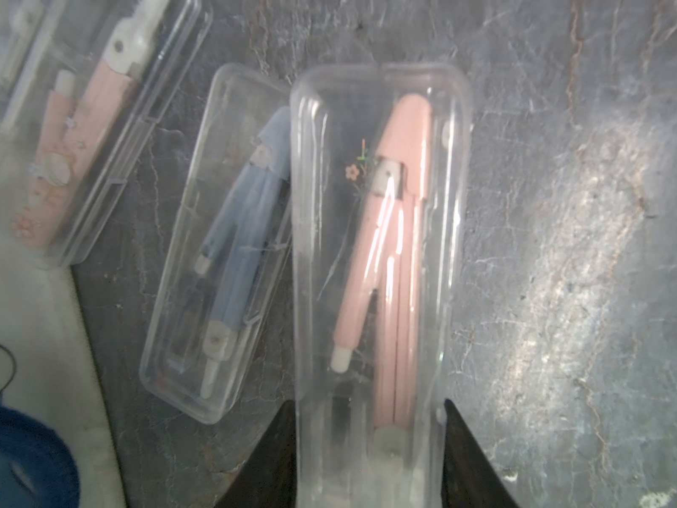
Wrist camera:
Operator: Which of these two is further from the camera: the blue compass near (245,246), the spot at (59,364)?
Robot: the spot at (59,364)
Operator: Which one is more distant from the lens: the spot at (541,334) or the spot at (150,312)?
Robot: the spot at (150,312)
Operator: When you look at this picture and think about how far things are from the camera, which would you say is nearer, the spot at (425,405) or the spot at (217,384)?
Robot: the spot at (425,405)
